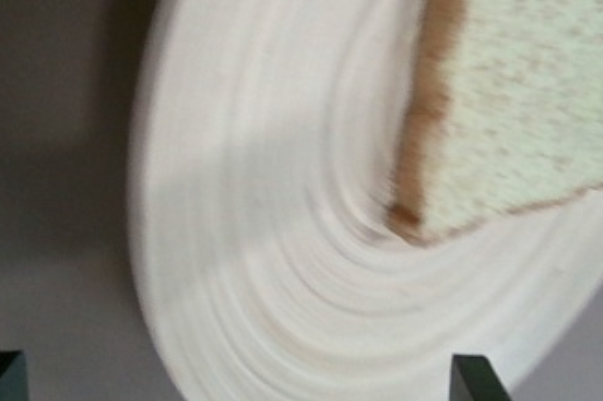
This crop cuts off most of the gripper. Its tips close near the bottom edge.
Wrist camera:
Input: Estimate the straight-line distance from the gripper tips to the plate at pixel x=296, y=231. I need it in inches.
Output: About 3.9in.
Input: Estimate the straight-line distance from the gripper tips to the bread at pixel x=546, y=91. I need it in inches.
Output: About 7.6in.
